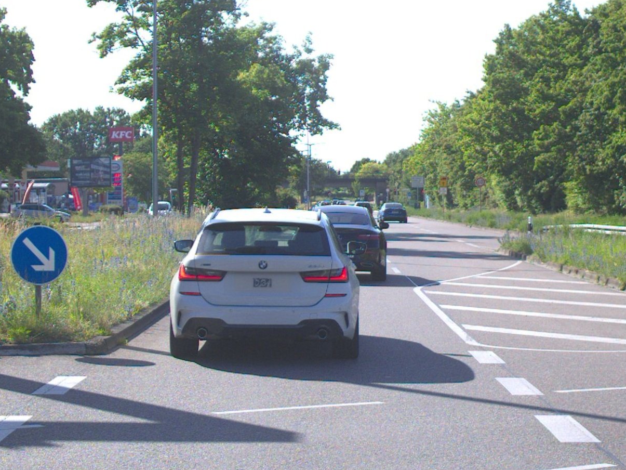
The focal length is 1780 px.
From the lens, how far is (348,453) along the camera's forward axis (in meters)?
10.7

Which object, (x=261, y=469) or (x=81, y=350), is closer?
(x=261, y=469)

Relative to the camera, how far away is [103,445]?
11152mm

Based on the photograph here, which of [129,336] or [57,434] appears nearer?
[57,434]

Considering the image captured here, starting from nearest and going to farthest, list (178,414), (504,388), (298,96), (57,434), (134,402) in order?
(57,434)
(178,414)
(134,402)
(504,388)
(298,96)

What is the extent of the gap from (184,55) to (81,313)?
45.0 meters

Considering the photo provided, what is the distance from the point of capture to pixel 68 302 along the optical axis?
1958 centimetres

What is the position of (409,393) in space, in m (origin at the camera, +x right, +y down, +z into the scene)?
(0.77, 1.25, 14.14)

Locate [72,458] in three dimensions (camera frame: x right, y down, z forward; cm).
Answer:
(-141, 130, 1047)

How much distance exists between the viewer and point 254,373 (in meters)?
15.8

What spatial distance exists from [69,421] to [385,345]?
286 inches

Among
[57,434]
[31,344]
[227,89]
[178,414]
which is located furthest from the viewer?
[227,89]

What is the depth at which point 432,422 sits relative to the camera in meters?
12.3

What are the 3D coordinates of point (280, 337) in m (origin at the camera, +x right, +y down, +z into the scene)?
(-0.29, 0.91, 15.93)

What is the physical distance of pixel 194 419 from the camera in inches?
486

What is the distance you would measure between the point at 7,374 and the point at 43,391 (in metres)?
1.40

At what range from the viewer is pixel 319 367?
53.6 ft

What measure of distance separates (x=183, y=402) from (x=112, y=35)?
163ft

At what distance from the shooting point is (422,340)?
64.6 ft

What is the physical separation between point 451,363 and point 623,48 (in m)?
64.2

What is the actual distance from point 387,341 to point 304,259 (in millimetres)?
3826

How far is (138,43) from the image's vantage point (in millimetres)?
64286

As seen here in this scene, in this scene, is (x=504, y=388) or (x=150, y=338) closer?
(x=504, y=388)
